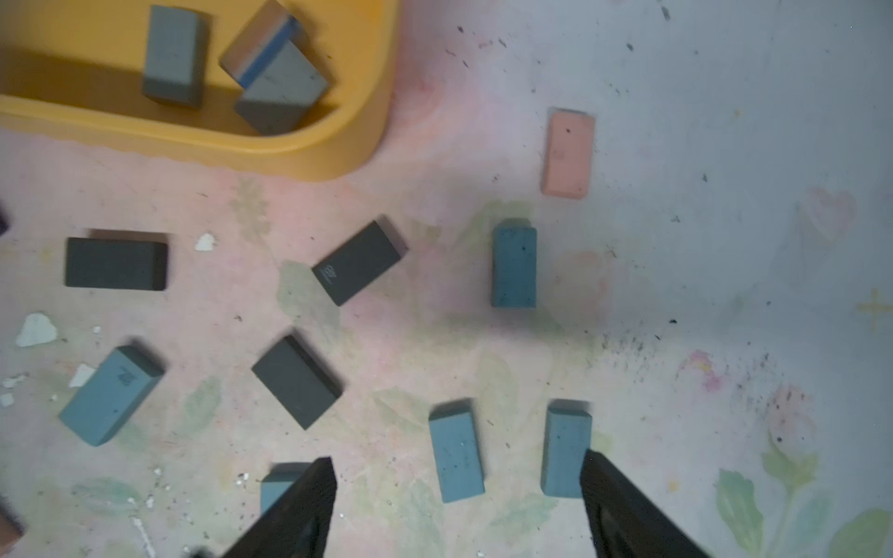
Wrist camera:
Question: To bring the grey eraser at (289, 86) toward the blue-grey eraser at (103, 403), should the gripper drag it leftward in the image?
(A) no (B) yes
Answer: B

Question: As the camera sees it, on which side, right or left, is the grey eraser at (289, 86) free to be touched without a sideways swipe also catching the blue-grey eraser at (103, 403)?
(A) right (B) left
Answer: A

